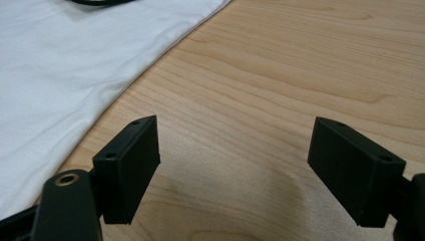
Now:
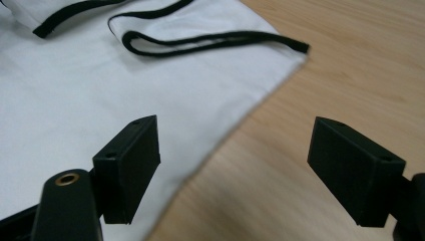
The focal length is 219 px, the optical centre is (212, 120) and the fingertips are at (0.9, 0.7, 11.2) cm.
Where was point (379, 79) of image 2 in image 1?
out of view
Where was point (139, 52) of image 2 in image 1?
[87, 2]
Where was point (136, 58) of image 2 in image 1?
[80, 10]
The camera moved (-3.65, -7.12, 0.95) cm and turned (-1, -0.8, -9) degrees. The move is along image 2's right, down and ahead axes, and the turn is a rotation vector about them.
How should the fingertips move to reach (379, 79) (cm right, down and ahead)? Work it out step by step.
In image 1: out of view, so can't triangulate
Depth by eye ≈ 20.3 cm
Right of the camera ≈ 15.7 cm
Down from the camera ≈ -3.8 cm
Offset = (right, down, depth) - fingertips = (15.7, -3.8, 20.3) - (0.9, 0.7, 11.2) = (14.8, -4.5, 9.1) cm
Is that point where the fingertips would close? no
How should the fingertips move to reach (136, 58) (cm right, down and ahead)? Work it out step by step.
In image 1: (80, 10)
Lens distortion: small
Corrected for the turn = (80, 10) rotated by (1, 0.8, 9) degrees = (102, -13)
Shift in y = -13 - 58 = -71 px
Pixels from centre = -13 - 120 = -133 px
Depth = (focal length · move down - pixels from centre · move ahead) / shift = (219 · (-7.12) - (-133) · 0.95) / (-71) = (-1559.28 - (-126.35)) / (-71) = -1432.93 / (-71) = 20.2 cm
Right of the camera = (x - centre x) · depth / focal length = (136 - 212) · 20.2 / 219 = -7.0 cm
Down from the camera = (y - centre y) · depth / focal length = (58 - 120) · 20.2 / 219 = -5.7 cm
Offset = (right, down, depth) - fingertips = (-7.0, -5.7, 20.2) - (0.9, 0.7, 11.2) = (-7.9, -6.4, 9.0) cm
Is that point where the fingertips would close? no
